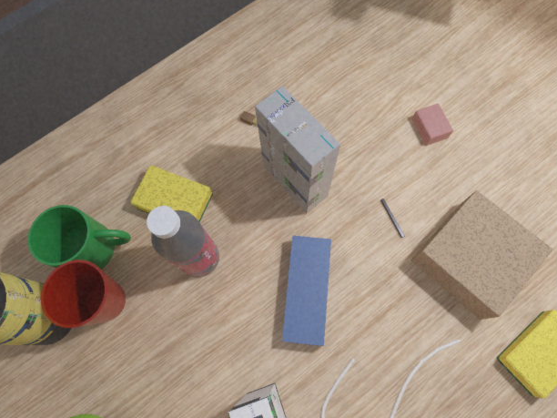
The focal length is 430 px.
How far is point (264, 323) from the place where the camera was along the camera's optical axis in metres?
0.56

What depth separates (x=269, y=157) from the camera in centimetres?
56.7

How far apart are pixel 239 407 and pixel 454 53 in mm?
604

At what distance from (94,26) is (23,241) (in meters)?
0.31

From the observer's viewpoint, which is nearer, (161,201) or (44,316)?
(44,316)

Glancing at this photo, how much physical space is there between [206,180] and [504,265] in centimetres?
40.7

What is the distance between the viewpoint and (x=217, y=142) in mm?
648

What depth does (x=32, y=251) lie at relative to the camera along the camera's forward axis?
20.56 inches

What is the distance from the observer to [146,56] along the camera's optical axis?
2.188 feet

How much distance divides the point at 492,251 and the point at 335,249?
0.19 metres

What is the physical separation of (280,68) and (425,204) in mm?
306

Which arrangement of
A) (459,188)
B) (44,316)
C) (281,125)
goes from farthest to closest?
1. (459,188)
2. (44,316)
3. (281,125)

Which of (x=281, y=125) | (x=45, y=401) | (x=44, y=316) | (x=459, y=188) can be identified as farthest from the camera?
(x=459, y=188)

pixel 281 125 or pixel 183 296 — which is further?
pixel 183 296

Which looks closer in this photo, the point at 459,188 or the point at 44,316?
the point at 44,316

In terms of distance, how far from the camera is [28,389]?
548 mm

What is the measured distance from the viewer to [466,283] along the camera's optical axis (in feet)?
1.70

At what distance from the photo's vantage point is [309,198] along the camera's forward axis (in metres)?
0.55

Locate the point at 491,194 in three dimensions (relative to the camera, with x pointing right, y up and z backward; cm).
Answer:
(30.0, 2.1, -61.0)

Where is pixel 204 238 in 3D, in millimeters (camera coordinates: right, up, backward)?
(-84, -33, -490)

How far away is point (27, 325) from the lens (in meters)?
0.47

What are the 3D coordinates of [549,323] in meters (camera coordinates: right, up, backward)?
(0.328, -0.139, -0.529)

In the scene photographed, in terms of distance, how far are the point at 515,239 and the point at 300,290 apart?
27.0 cm
